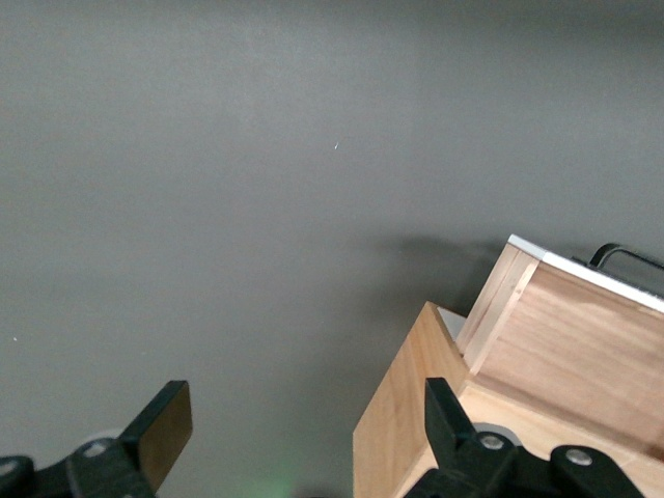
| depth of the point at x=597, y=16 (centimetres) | 47.6 |
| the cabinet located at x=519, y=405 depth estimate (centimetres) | 38.9 |
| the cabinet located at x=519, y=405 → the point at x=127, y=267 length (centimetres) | 53.9 |
